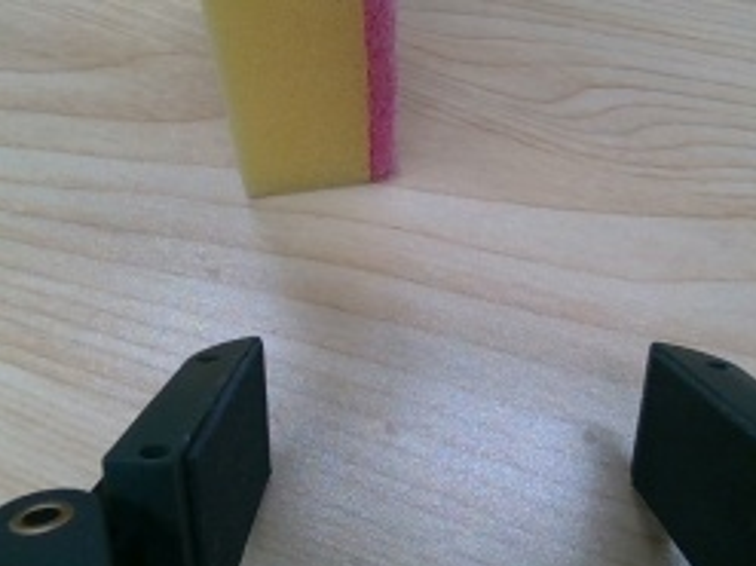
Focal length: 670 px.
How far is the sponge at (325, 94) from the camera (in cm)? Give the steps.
Physical span ≈ 2.9 cm
Endpoints: (229, 99), (397, 91)
Span in the image = √((397 − 229)² + (99 − 91)²) = 168 px
Depth = focal length × physical span ÷ span in the image = 670 × 2.9 ÷ 168 = 11.6 cm
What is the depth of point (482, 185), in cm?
13.8
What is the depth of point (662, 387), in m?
0.09
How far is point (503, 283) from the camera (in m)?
0.13
